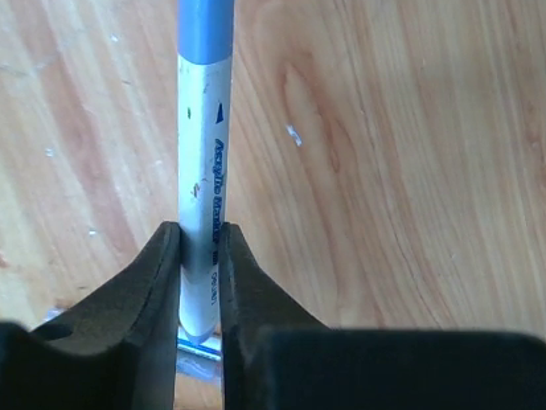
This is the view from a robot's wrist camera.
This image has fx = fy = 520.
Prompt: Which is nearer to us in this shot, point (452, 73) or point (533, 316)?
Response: Of point (533, 316) and point (452, 73), the one nearer the lens is point (452, 73).

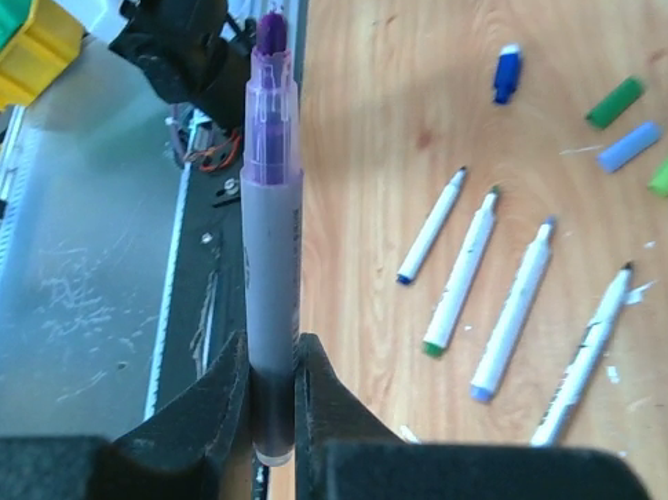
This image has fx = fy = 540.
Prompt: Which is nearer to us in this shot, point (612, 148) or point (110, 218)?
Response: Of point (110, 218) and point (612, 148), the one nearer the lens is point (612, 148).

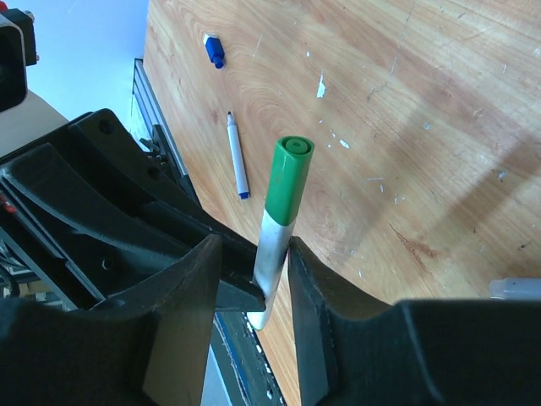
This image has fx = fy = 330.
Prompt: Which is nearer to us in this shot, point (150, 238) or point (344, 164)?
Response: Of point (344, 164) and point (150, 238), the one nearer the lens is point (150, 238).

